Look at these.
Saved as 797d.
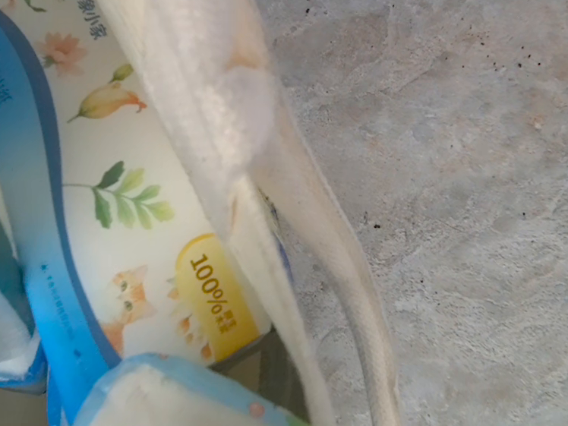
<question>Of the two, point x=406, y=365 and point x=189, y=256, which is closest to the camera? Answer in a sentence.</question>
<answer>Between point x=406, y=365 and point x=189, y=256, the one that comes first in depth is point x=189, y=256.</answer>
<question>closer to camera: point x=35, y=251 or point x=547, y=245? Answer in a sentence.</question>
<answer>In the depth comparison of point x=35, y=251 and point x=547, y=245, the closer one is point x=35, y=251.</answer>
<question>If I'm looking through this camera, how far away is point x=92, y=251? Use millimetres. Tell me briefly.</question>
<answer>Point x=92, y=251 is at a depth of 146 millimeters.</answer>
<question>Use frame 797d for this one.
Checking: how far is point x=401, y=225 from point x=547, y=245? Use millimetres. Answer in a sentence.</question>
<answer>The direct distance between point x=401, y=225 and point x=547, y=245 works out to 100 millimeters.</answer>
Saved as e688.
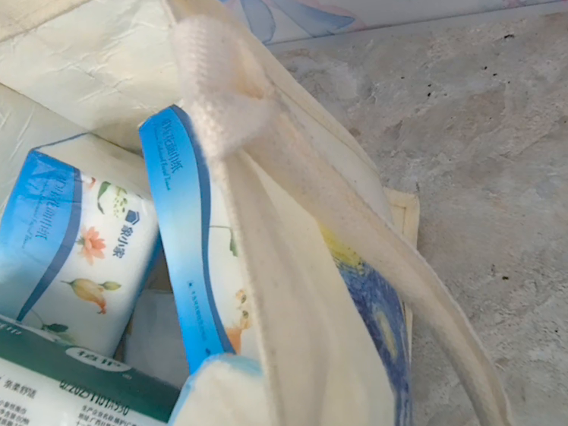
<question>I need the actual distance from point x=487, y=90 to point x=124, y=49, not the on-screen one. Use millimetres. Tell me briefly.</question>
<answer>distance from point x=487, y=90 to point x=124, y=49 is roughly 332 millimeters</answer>
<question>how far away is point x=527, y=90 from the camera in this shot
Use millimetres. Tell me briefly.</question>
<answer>Point x=527, y=90 appears at a camera distance of 423 millimeters.</answer>
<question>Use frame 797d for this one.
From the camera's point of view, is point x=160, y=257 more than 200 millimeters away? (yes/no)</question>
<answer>No</answer>
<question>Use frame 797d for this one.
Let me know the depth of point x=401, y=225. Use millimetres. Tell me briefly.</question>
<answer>Point x=401, y=225 has a depth from the camera of 356 millimeters.</answer>
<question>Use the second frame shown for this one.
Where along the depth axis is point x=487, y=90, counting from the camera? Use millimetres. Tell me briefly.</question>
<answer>The distance from the camera to point x=487, y=90 is 437 millimeters.</answer>
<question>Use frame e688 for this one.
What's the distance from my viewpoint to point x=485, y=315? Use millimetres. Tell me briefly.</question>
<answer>The range from the camera to point x=485, y=315 is 365 millimeters.</answer>
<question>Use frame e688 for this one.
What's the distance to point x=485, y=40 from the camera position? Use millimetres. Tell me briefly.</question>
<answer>Looking through the camera, point x=485, y=40 is about 456 millimeters away.</answer>
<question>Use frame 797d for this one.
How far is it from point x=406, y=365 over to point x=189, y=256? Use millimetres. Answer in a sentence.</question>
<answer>Point x=189, y=256 lies at a distance from point x=406, y=365 of about 238 millimeters.</answer>
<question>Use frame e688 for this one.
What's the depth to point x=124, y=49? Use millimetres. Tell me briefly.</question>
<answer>The photo places point x=124, y=49 at a depth of 216 millimeters.</answer>
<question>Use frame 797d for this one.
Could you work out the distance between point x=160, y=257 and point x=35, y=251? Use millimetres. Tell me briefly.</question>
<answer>The distance of point x=160, y=257 from point x=35, y=251 is about 35 millimeters.</answer>
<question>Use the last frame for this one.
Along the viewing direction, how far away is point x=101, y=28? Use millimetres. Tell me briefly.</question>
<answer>The depth of point x=101, y=28 is 208 millimeters.</answer>
